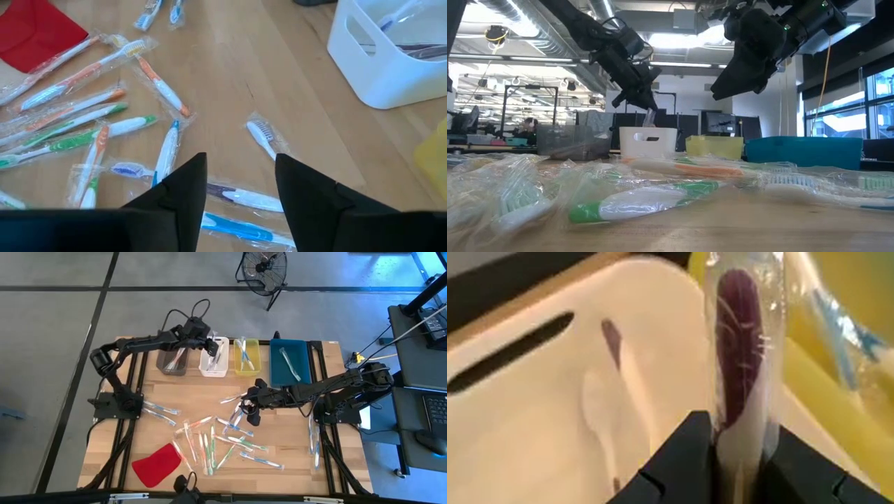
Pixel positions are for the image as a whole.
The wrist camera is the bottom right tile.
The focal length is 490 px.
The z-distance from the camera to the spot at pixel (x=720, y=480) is 0.084m.
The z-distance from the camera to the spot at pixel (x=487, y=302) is 0.643m.
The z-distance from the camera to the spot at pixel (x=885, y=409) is 0.284m.
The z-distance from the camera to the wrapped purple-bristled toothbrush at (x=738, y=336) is 0.073m.
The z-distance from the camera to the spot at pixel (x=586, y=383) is 0.217m.
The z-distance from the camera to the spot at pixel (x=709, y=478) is 0.076m.
